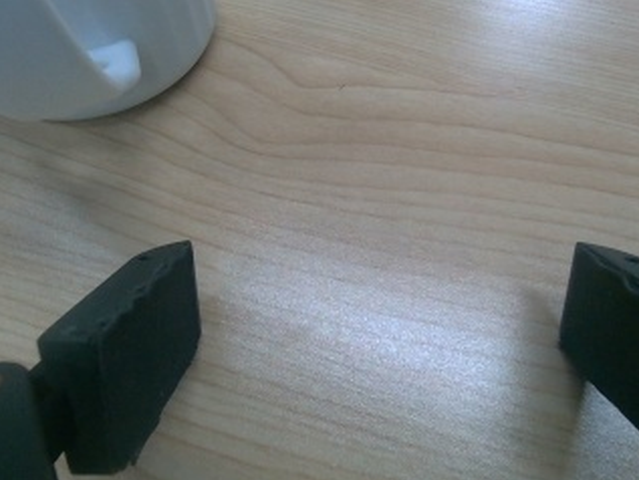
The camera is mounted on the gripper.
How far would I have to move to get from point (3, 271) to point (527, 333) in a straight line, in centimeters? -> 13.0 centimeters
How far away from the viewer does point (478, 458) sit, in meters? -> 0.090 meters
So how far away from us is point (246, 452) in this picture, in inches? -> 3.6 inches
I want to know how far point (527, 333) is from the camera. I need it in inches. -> 4.0 inches
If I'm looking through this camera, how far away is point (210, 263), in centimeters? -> 11.3 centimeters
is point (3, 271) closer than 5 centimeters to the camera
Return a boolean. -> False
